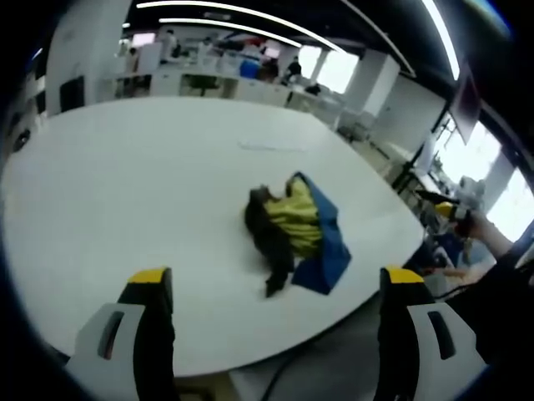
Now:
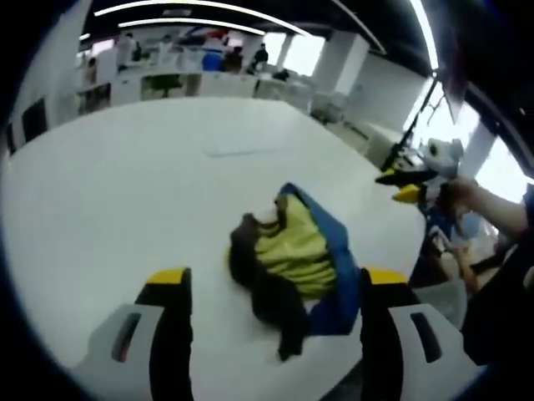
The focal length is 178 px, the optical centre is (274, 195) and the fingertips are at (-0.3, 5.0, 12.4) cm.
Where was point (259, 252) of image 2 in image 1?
[267, 209]
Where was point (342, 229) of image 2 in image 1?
[334, 208]
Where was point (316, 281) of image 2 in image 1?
[305, 237]
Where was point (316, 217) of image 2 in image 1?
[313, 194]
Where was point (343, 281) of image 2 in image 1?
[329, 249]
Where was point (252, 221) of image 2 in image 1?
[266, 192]
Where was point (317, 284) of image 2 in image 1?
[306, 241]
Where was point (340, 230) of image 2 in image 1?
[331, 207]
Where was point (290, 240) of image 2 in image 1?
[291, 204]
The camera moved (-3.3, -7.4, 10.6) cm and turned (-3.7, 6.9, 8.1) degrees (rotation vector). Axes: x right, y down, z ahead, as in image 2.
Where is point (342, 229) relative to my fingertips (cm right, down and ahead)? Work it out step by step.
Match in image 1: (334, 208)
Lens distortion: small
Without the rotation = (334, 208) rotated by (3.7, -6.9, -8.1) degrees = (311, 189)
Parallax in y = 189 - 229 = -40 px
Pixels from centre = 189 - 195 = -6 px
Depth = (focal length * move down - pixels from centre * move ahead) / parallax = (178 * (-7.4) - (-6) * 10.6) / (-40) = (-1317.2 - (-63.6)) / (-40) = -1253.6 / (-40) = 31.3 cm
Right of the camera ~ 12.8 cm
Down from the camera ~ 6.3 cm
Offset = (right, down, depth) - fingertips = (12.8, 6.3, 31.3) - (-0.3, 5.0, 12.4) = (13.1, 1.3, 18.9) cm
If I closed now, would that point be between the fingertips? no
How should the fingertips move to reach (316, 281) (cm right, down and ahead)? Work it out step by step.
Match in image 1: (305, 237)
Lens distortion: too large to triangulate
Depth by eye ~ 24.0 cm
Right of the camera ~ 6.3 cm
Down from the camera ~ 12.8 cm
Offset = (right, down, depth) - fingertips = (6.3, 12.8, 24.0) - (-0.3, 5.0, 12.4) = (6.6, 7.8, 11.6) cm
If I closed now, would that point be between the fingertips? no
